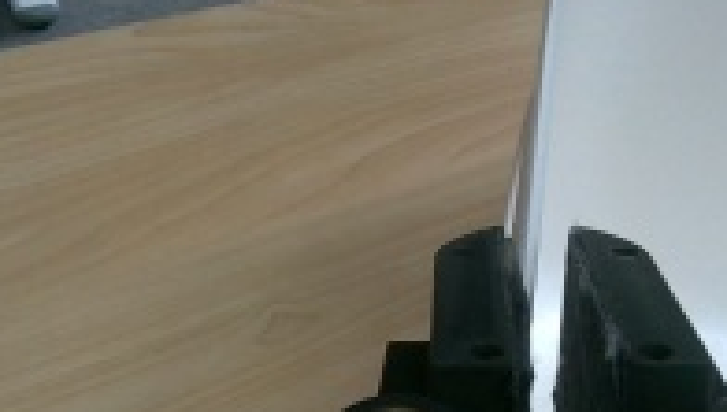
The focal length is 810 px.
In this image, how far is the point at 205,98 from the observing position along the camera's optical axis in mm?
360

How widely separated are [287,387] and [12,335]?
90 millimetres

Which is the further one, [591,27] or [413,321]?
[413,321]

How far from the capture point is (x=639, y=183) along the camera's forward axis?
21.6cm

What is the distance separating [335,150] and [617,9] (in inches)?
6.40

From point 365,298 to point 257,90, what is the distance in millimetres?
126

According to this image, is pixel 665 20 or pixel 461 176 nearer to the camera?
pixel 665 20

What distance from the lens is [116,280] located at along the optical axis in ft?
0.942

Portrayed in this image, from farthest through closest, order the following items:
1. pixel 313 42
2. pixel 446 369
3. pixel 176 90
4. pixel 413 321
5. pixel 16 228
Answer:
pixel 313 42, pixel 176 90, pixel 16 228, pixel 413 321, pixel 446 369

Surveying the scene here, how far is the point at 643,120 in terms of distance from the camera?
0.210 meters

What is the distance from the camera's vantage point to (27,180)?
322mm

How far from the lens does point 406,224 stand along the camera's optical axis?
31.0cm

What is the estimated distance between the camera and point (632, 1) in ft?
0.643

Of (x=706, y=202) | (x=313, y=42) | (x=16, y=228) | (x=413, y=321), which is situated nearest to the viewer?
(x=706, y=202)

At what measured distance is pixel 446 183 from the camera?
32.6 centimetres

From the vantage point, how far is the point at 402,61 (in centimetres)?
38.6

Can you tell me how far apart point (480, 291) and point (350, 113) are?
27.2cm

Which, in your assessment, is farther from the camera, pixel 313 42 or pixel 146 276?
pixel 313 42

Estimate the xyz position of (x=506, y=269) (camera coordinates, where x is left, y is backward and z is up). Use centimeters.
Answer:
(-1.7, -9.5, -0.8)

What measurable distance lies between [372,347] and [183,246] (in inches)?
3.18

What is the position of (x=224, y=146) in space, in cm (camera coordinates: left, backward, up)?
(5.5, -33.8, 2.3)

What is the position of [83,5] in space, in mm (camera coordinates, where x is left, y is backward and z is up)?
(488, -1527, 350)

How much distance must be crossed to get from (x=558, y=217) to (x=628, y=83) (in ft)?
0.129
